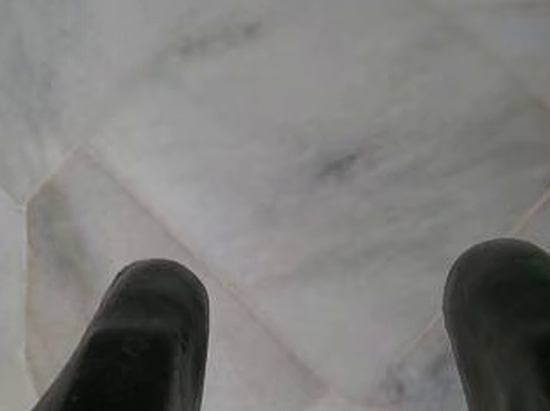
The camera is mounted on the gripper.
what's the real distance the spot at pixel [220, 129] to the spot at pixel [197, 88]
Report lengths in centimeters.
5 cm
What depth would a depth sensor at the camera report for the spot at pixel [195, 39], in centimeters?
69 cm
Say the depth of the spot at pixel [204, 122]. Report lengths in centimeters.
68 cm
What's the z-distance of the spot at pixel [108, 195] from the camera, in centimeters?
70 cm
